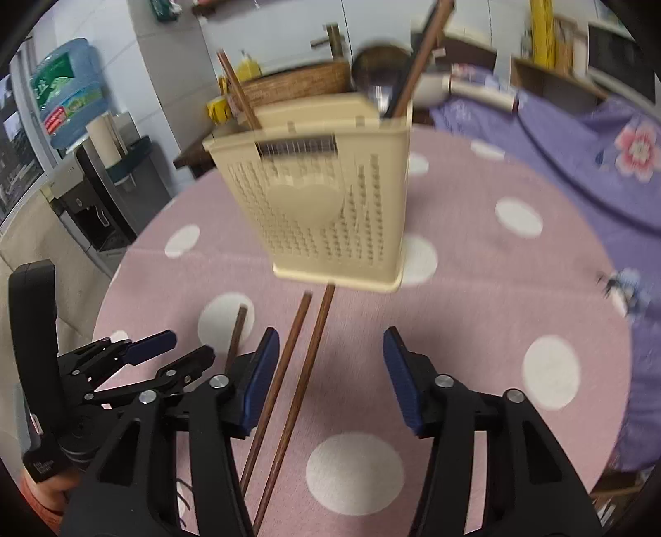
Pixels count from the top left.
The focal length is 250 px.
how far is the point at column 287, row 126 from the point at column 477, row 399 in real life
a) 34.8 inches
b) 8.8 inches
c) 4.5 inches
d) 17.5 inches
b

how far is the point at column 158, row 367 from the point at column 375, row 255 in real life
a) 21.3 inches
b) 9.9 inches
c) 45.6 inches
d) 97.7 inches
b

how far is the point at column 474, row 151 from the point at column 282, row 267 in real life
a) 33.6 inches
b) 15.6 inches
b

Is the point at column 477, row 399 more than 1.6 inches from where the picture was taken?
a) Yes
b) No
a

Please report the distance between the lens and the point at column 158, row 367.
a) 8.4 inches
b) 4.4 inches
a

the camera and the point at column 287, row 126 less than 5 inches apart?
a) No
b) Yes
a

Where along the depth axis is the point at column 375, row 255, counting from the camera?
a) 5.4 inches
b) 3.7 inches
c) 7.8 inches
c

